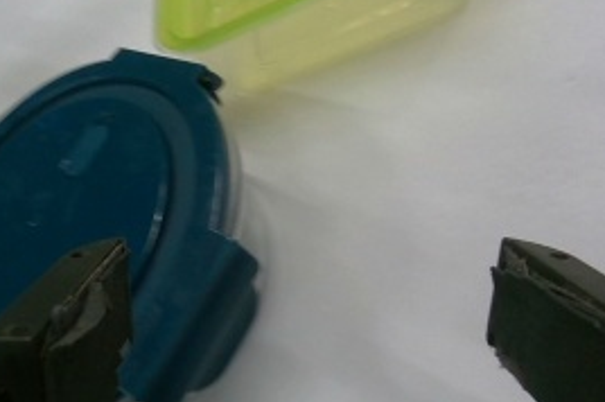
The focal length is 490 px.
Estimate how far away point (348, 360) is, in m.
0.178
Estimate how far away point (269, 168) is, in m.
0.231
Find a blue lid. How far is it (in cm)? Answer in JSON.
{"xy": [100, 165], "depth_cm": 17.4}
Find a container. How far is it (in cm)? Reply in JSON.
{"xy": [267, 21], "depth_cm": 20.2}
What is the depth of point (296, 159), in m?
0.227
